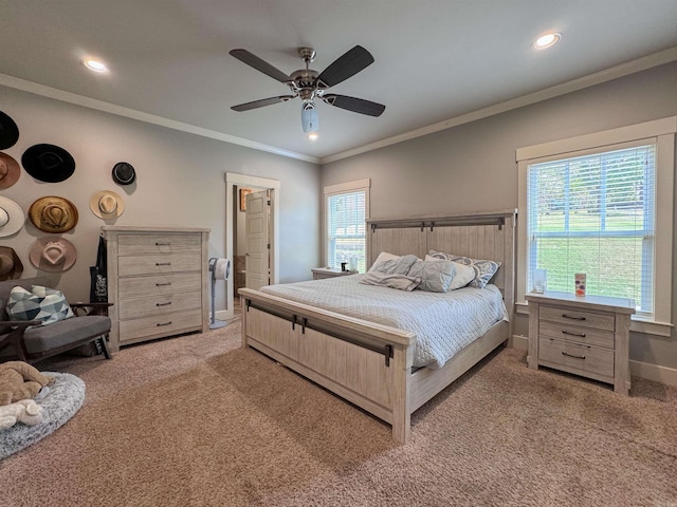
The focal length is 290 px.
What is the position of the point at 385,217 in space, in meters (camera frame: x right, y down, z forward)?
(0.72, -0.56, 4.45)

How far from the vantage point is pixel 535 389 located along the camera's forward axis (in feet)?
7.53

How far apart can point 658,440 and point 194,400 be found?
2.94m

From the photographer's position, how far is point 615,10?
1.93 m

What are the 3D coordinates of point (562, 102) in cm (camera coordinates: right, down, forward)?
(222, -150, 290)

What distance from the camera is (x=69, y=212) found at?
3.11 meters

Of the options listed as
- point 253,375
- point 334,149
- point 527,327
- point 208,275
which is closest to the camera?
point 253,375

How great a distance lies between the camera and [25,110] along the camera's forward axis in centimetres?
288

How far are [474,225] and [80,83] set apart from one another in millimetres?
4399

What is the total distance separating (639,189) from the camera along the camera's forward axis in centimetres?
253

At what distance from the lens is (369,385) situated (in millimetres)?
1856

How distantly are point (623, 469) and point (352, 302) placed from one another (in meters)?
1.73

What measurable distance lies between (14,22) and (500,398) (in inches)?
174

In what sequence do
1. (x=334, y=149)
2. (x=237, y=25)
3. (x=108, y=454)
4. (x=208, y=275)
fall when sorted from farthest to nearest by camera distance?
(x=334, y=149) → (x=208, y=275) → (x=237, y=25) → (x=108, y=454)

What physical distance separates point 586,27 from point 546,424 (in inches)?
108

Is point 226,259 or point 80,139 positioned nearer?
point 80,139

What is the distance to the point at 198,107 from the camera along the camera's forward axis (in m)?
3.37

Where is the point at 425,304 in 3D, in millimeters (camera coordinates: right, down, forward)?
(665, 391, 2223)

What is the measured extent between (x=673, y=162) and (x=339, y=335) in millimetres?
3027

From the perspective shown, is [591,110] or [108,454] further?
[591,110]

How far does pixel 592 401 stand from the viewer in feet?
6.91

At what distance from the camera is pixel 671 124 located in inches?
93.2

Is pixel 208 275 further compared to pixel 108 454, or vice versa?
pixel 208 275
